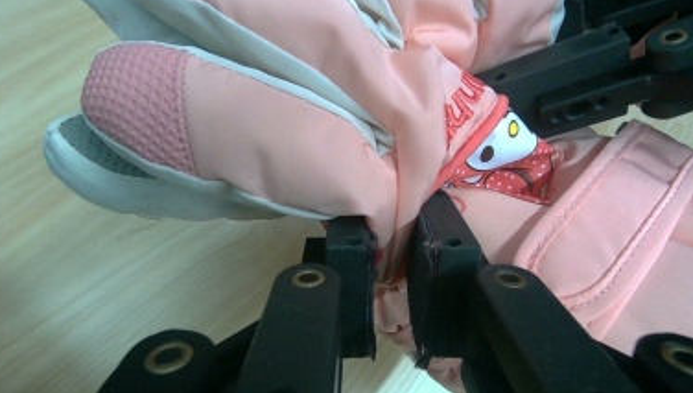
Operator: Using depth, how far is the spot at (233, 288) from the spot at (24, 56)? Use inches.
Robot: around 7.9 inches
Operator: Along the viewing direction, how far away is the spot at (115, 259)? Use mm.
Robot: around 213 millimetres
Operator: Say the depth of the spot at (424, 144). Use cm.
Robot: around 8.6 centimetres
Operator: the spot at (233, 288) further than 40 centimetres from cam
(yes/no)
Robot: no
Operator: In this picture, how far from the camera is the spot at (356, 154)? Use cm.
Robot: around 8.3 centimetres
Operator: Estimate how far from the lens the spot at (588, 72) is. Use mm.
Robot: around 85 millimetres
